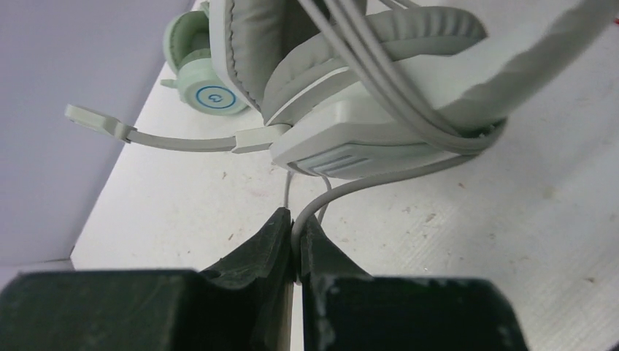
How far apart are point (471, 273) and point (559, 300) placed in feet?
0.212

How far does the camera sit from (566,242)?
0.251m

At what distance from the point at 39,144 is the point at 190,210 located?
1.011 ft

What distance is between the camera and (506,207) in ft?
0.904

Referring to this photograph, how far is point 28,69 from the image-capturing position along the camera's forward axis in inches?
18.76

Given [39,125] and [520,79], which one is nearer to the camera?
[520,79]

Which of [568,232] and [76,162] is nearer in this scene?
[568,232]

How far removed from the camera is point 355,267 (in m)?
0.079

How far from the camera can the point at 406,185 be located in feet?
1.067

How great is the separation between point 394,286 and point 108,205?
0.759 m

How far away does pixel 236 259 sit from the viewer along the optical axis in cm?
8.7

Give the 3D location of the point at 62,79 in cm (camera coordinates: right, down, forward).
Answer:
(-40.4, -16.4, 51.4)

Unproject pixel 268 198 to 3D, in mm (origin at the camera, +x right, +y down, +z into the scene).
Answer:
(-53, 26, 424)

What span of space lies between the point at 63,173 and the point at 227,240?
16.01 inches

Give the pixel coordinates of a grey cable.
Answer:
(343, 191)

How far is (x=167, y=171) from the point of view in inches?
21.92

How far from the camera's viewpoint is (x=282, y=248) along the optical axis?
102mm

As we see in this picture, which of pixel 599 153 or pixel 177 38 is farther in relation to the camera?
pixel 177 38
